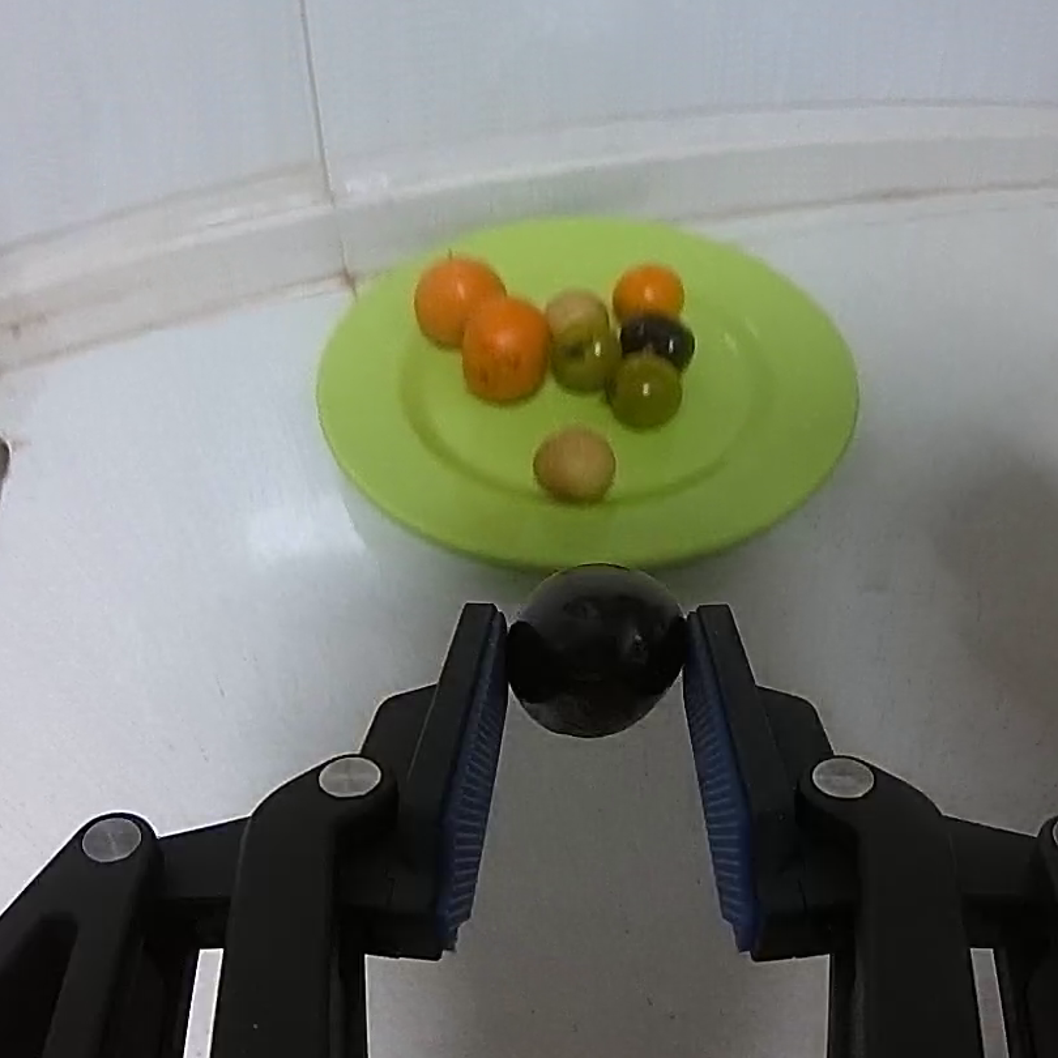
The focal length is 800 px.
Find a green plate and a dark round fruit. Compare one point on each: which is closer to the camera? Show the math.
Green plate: pixel (767, 418), depth ≈ 31.2 cm
Dark round fruit: pixel (600, 643), depth ≈ 11.1 cm
Comparison: 11.1 < 31.2
Closer: dark round fruit
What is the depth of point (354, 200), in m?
0.38
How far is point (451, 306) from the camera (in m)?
0.33
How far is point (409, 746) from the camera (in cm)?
8.5
